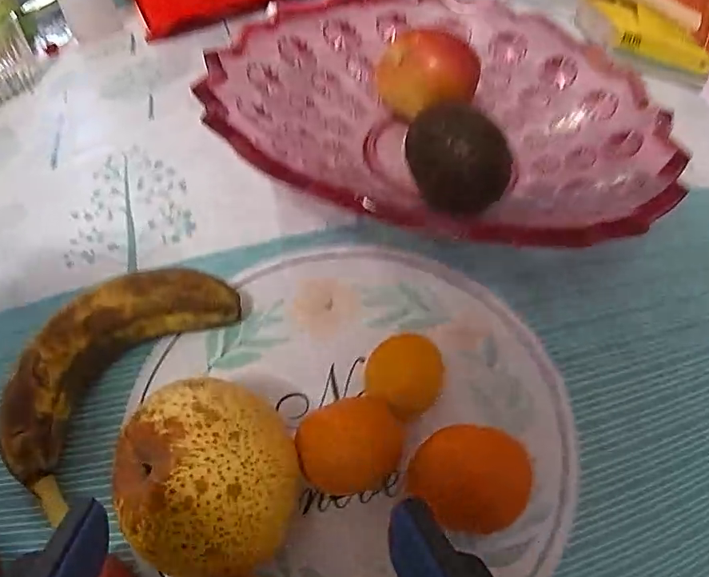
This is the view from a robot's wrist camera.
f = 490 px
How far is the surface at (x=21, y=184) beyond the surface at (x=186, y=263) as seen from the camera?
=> The surface at (x=21, y=184) is farther from the camera than the surface at (x=186, y=263) by 5.4 cm.
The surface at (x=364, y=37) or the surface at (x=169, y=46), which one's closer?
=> Between the surface at (x=169, y=46) and the surface at (x=364, y=37), the one that comes first in depth is the surface at (x=364, y=37).
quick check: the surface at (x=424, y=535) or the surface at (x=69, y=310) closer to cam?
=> Of the two, the surface at (x=424, y=535) and the surface at (x=69, y=310), the one nearest the camera is the surface at (x=424, y=535).
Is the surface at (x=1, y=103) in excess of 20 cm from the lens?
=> Yes.
